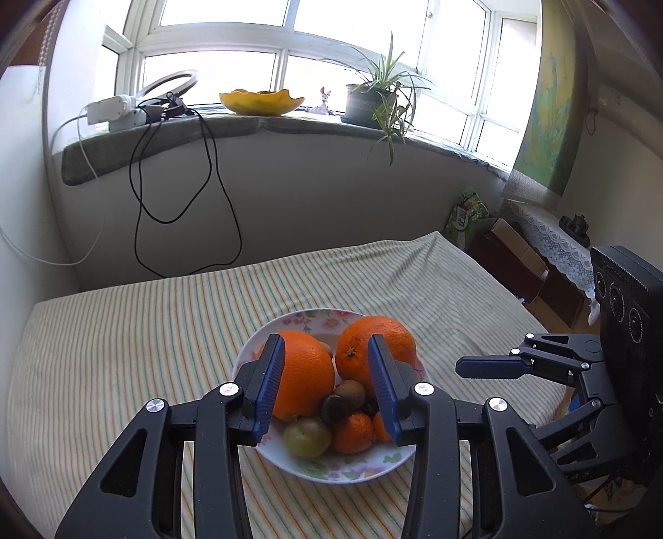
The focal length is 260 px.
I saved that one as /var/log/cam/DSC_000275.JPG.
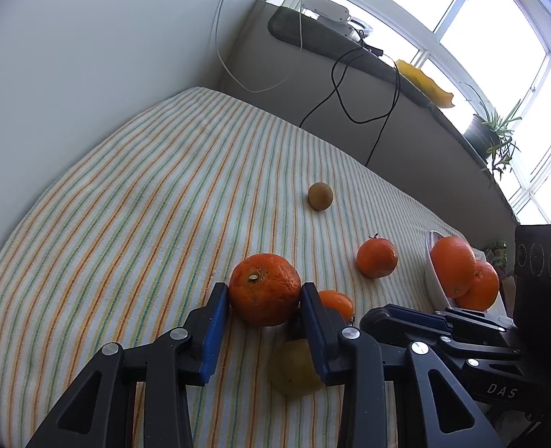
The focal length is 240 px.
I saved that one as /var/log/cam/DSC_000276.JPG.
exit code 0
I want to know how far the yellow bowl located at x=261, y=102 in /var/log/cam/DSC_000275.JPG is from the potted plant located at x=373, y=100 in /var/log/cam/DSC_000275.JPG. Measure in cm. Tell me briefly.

roughly 25.6 cm

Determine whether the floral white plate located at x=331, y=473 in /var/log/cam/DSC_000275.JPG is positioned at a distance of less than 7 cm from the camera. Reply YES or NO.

NO

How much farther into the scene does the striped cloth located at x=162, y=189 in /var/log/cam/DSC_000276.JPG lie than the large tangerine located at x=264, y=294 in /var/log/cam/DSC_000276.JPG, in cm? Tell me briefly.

It's 4.3 cm farther away.

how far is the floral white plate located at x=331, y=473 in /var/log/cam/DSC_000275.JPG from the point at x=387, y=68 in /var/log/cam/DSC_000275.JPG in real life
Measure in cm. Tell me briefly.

About 77.6 cm apart.

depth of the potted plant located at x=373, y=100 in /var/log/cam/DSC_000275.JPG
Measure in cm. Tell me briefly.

Looks like 47.8 cm.

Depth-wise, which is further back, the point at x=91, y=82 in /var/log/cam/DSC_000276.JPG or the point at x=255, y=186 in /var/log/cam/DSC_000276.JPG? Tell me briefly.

The point at x=255, y=186 in /var/log/cam/DSC_000276.JPG, I'd say.

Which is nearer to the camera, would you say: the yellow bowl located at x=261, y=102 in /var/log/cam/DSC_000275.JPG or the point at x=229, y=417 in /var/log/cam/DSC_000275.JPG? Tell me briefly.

The point at x=229, y=417 in /var/log/cam/DSC_000275.JPG is nearer the lens.

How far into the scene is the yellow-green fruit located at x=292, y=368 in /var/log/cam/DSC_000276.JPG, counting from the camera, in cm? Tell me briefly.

About 9.4 cm from the camera.

